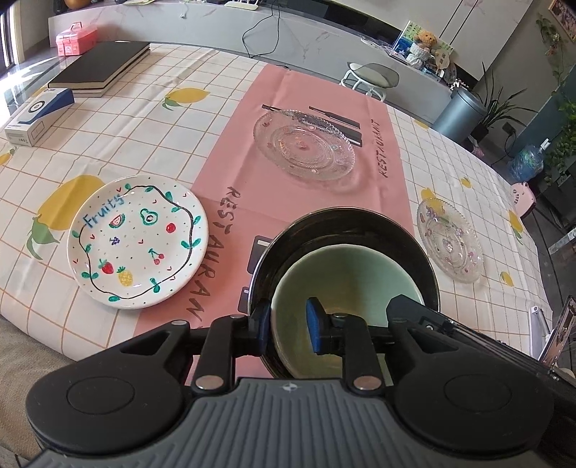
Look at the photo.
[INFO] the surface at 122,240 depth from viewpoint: 22cm
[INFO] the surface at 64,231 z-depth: 21cm
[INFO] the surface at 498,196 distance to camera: 53cm
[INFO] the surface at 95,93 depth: 31cm
